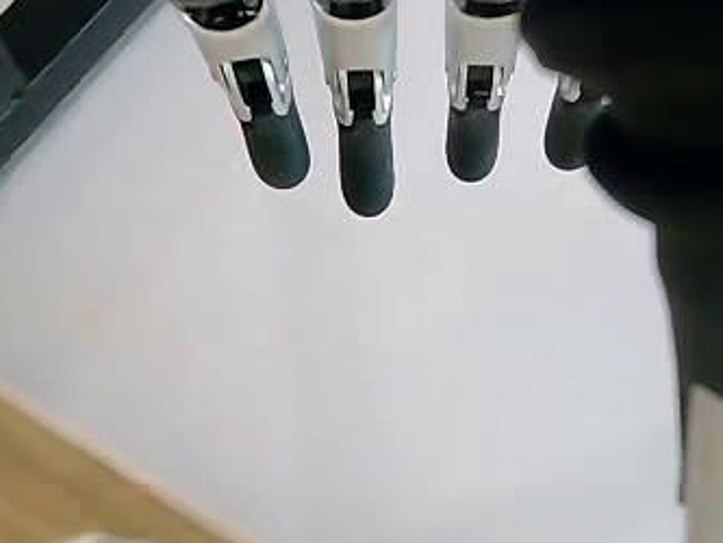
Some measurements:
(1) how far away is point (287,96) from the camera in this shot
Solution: 0.141 m from the camera.
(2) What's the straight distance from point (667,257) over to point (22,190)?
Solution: Approximately 0.215 m.
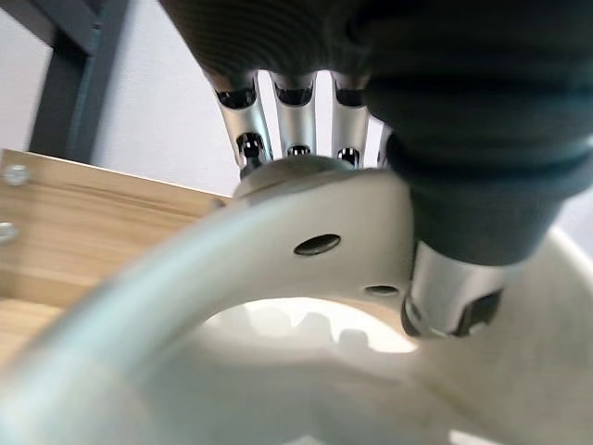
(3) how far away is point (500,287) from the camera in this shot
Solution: 0.073 m from the camera.
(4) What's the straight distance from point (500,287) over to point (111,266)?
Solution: Approximately 0.131 m.
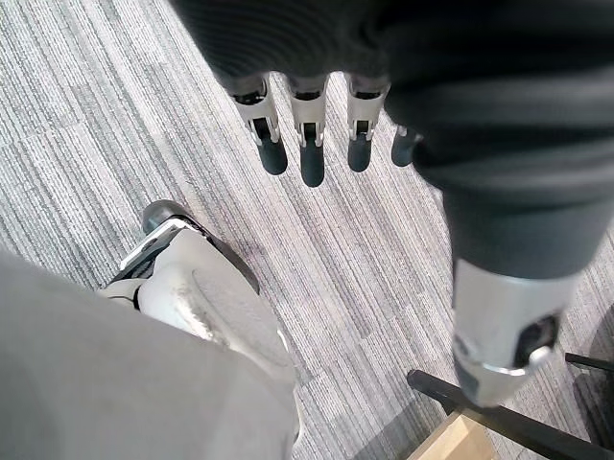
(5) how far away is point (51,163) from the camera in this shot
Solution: 0.375 m from the camera.
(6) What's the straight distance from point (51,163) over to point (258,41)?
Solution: Approximately 0.456 m.
